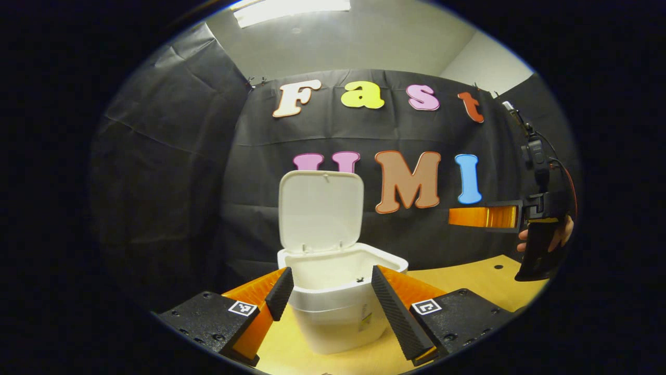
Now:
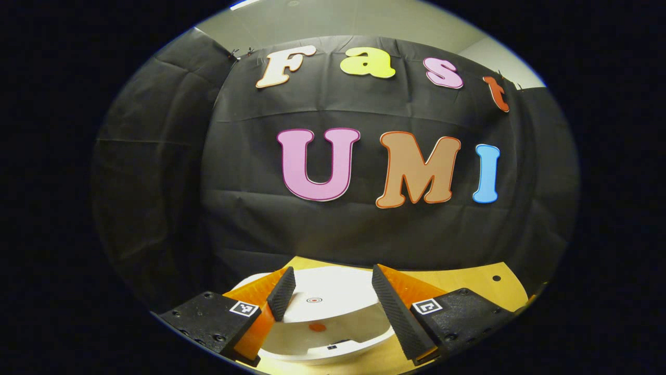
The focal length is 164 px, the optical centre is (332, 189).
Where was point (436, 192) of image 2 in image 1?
[425, 198]
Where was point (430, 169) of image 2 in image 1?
[417, 179]
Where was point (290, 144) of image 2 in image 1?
[304, 165]
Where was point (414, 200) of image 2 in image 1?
[407, 205]
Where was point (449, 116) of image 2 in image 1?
[429, 135]
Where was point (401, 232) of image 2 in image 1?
[400, 234]
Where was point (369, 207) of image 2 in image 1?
[371, 214]
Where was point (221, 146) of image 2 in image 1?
[241, 166]
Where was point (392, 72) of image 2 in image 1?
[382, 103]
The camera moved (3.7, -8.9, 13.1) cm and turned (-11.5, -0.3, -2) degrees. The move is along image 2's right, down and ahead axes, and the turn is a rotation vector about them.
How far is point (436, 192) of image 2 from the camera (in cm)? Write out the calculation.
In image 1: (425, 198)
Lens distortion: too large to triangulate
Depth by eye ≈ 52.9 cm
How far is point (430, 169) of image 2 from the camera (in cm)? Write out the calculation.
In image 1: (417, 179)
Lens distortion: too large to triangulate
Depth by eye ≈ 50.8 cm
